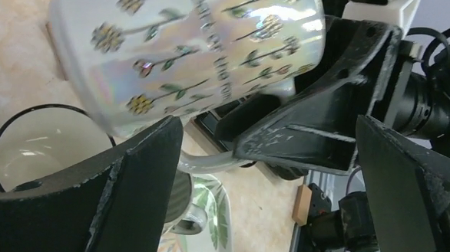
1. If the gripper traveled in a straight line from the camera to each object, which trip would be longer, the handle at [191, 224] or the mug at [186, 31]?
the handle
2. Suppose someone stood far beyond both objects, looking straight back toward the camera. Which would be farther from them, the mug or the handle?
the mug
